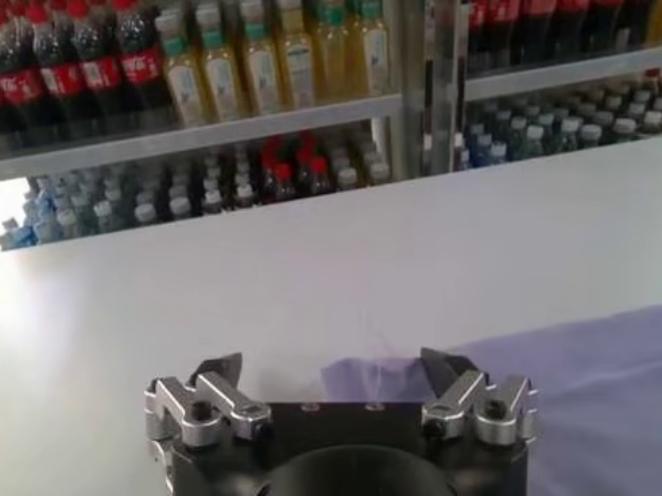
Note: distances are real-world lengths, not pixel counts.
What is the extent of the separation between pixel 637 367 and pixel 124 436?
251 mm

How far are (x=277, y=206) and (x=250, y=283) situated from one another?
102 millimetres

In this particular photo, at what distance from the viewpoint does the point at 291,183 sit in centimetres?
95.3

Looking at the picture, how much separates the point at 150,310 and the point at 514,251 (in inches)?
9.72

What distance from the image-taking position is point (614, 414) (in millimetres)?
198

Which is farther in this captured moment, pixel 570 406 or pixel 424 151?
pixel 424 151

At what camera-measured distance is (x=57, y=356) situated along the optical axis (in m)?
0.260

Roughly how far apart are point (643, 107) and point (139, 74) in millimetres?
1113

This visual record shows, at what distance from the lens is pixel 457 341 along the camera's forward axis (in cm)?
24.2

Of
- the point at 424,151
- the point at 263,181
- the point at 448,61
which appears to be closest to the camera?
the point at 448,61

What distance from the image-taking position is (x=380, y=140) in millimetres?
1067

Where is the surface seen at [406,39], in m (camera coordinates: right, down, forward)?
(0.137, -0.379, 0.814)

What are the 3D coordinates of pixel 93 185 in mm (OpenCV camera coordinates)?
(-547, -144, 991)

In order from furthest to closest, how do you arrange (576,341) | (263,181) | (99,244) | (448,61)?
1. (263,181)
2. (448,61)
3. (99,244)
4. (576,341)

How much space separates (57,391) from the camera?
237 mm

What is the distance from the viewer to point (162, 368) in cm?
24.5

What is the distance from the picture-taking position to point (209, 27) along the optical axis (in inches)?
30.65

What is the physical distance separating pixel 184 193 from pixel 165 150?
0.470 ft

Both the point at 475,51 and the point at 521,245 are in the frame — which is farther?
the point at 475,51

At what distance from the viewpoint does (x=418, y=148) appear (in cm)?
87.1

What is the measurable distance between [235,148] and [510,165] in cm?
84.3

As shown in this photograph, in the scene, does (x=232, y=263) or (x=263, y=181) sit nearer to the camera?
(x=232, y=263)

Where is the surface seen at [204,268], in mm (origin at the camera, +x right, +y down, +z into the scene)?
(-93, 15, 321)
